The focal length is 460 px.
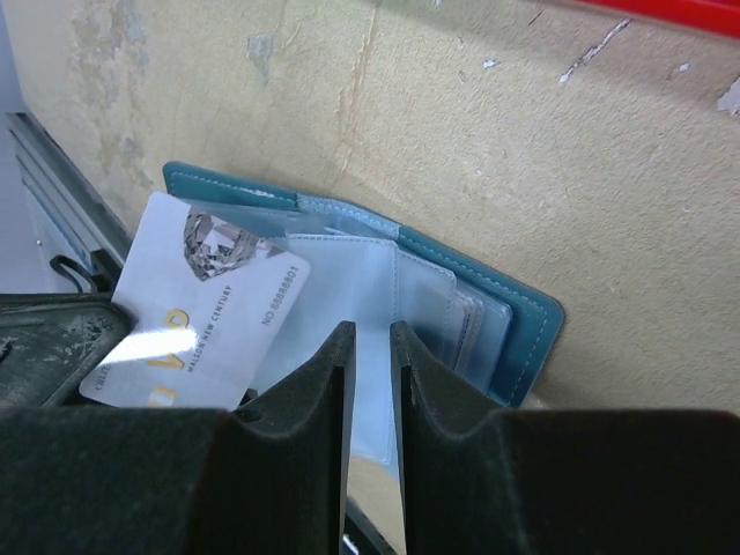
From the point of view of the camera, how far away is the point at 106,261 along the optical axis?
0.375 metres

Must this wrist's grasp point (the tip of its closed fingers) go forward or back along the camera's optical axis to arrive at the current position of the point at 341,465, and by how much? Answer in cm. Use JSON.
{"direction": "back", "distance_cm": 5.0}

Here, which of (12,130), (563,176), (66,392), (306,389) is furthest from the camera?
(12,130)

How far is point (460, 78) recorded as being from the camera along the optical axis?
121 millimetres

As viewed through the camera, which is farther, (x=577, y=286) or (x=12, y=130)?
(x=12, y=130)

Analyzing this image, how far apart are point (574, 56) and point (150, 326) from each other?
0.487 feet

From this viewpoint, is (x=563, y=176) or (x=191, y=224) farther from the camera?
(x=191, y=224)

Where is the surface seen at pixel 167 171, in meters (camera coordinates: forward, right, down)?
(0.176, -0.082, -0.044)

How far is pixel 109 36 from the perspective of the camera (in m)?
0.253

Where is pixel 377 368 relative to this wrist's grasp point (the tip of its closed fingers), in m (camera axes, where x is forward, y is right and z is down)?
(0.012, 0.001, 0.014)

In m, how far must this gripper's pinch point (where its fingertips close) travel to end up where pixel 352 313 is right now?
0.014

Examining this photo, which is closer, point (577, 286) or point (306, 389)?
point (306, 389)

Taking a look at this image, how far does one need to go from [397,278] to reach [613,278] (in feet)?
0.211

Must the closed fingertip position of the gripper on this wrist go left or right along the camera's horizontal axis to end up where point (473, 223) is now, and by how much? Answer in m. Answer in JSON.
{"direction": "right", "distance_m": 0.029}

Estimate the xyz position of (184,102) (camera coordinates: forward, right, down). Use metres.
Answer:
(0.221, -0.095, -0.089)

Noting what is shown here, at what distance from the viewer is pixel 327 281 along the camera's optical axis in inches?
6.23

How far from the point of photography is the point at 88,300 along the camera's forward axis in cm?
14.7

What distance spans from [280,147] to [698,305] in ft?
0.492

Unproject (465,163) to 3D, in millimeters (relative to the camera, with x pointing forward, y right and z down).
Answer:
(128, 25, -34)

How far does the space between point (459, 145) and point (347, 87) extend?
4.6 centimetres

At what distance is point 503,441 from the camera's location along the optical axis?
0.114 feet

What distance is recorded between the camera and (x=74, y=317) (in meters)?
0.144

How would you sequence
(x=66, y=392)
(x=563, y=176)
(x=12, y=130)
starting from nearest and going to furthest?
1. (x=563, y=176)
2. (x=66, y=392)
3. (x=12, y=130)

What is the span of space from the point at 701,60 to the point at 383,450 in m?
0.154

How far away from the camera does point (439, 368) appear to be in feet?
0.334

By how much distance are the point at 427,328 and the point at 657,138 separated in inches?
3.13

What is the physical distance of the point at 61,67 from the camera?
1.045 feet
